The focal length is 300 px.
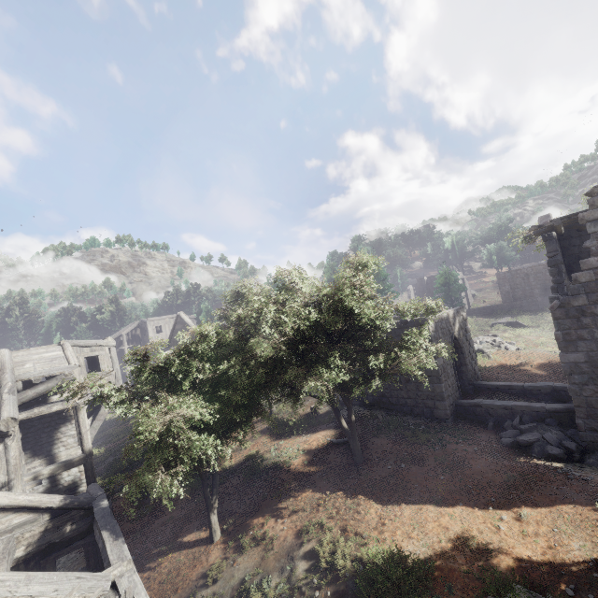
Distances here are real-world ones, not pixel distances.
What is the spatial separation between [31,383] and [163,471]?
62.2 ft

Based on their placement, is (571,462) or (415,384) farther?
(415,384)

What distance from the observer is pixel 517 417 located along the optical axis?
13133 millimetres

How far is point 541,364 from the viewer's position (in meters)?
20.5

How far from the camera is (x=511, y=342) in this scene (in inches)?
1023

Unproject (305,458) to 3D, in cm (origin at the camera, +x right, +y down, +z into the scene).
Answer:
(28, 739, 1387)

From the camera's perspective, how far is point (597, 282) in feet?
34.8

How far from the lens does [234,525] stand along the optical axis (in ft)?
36.4

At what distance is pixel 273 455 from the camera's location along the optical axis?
585 inches

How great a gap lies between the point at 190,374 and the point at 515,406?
46.3ft

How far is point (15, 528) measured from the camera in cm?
867

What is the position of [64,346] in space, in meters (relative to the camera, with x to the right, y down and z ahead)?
(-12.79, 2.58, 16.34)

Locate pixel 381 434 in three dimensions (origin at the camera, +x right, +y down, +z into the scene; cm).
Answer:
(386, 630, 1396)

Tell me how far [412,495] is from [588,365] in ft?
26.3

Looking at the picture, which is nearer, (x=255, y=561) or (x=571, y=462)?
(x=255, y=561)

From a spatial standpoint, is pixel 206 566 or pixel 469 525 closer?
pixel 469 525

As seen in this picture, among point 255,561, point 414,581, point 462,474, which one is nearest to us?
point 414,581

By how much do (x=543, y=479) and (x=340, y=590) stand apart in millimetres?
7331

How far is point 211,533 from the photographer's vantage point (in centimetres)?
1078

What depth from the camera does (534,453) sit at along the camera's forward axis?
1159cm

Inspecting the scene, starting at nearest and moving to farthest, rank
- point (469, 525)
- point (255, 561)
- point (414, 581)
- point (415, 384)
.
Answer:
1. point (414, 581)
2. point (469, 525)
3. point (255, 561)
4. point (415, 384)

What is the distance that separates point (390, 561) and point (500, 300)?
52.8m

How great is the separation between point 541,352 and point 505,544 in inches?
817
